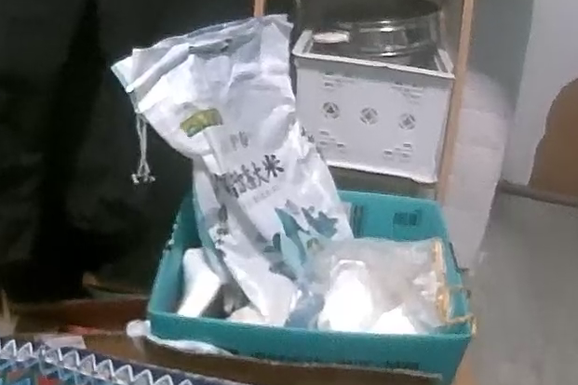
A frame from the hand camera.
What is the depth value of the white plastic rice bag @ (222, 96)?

It's roughly 64.0 cm from the lens.

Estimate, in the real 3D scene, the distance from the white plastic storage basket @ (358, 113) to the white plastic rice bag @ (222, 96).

Roughly 22.3 cm in a straight line.

